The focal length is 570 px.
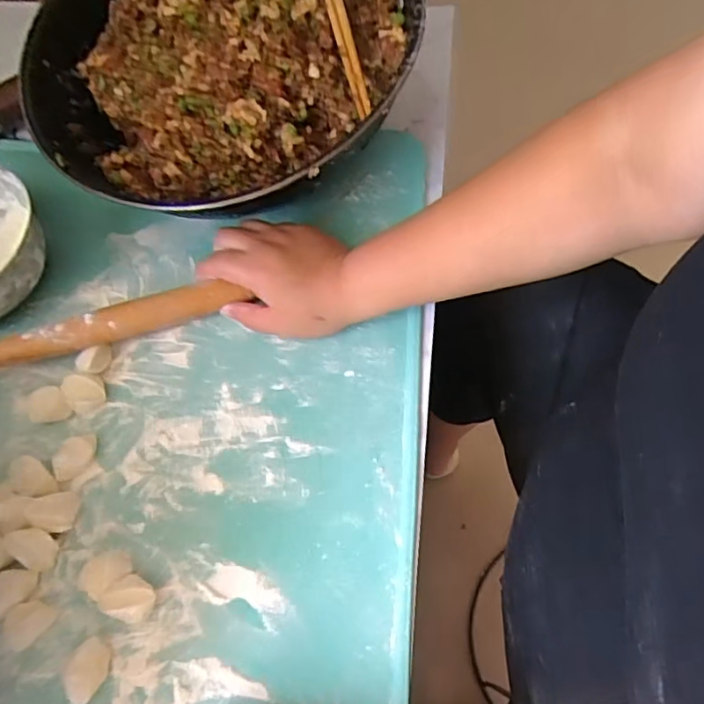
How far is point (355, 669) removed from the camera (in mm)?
338

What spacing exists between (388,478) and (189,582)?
0.149 metres

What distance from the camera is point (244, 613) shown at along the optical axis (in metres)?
0.365

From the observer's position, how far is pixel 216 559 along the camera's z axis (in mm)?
386

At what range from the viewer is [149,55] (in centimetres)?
52.3

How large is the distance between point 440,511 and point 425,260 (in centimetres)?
63.5

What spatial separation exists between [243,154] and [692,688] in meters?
0.476

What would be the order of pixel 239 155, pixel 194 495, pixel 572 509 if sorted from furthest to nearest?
pixel 239 155
pixel 194 495
pixel 572 509

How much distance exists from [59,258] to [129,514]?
0.238 m

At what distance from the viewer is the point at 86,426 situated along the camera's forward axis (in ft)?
1.476

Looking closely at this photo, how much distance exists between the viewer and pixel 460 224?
37.7 centimetres

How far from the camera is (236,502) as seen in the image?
404 millimetres

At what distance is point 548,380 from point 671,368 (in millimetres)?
266

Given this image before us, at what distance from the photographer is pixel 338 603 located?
36.0 centimetres

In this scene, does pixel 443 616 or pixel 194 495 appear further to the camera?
pixel 443 616

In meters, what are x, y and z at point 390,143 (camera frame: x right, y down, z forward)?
(0.039, -0.181, 0.543)

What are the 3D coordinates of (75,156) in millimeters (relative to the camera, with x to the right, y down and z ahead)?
(-212, -147, 509)

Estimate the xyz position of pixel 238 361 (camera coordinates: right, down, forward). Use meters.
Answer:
(-0.084, 0.012, 0.461)

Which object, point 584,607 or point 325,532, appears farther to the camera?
point 325,532

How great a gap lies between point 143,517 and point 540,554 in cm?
27.1

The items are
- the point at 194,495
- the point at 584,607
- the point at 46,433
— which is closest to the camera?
the point at 584,607

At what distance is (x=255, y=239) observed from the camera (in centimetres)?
44.7

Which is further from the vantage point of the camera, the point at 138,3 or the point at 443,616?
the point at 443,616
